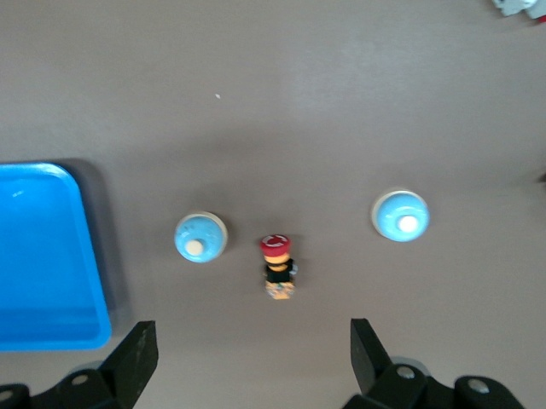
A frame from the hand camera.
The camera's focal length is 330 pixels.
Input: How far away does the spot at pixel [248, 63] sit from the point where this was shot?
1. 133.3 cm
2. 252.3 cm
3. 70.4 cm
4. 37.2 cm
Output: 4.
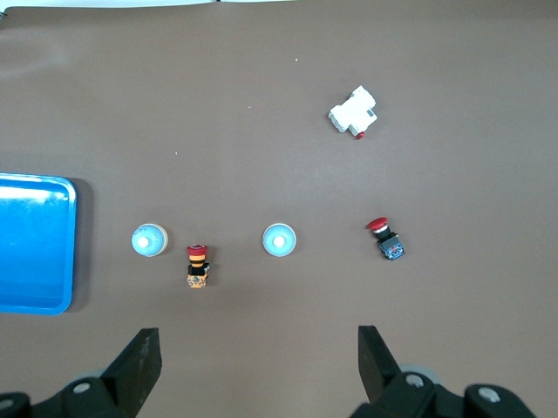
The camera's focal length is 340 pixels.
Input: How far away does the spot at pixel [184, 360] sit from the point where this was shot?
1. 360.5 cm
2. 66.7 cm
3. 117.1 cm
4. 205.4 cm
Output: 2.
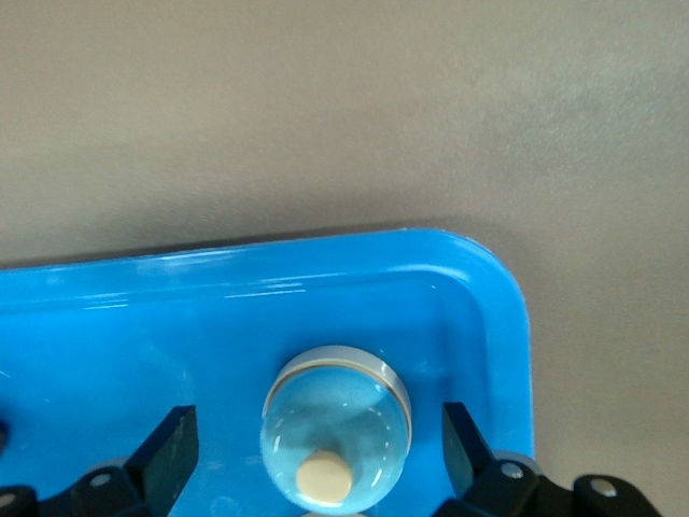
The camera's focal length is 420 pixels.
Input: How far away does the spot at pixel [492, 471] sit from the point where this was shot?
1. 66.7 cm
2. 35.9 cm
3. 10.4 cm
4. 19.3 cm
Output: 3.
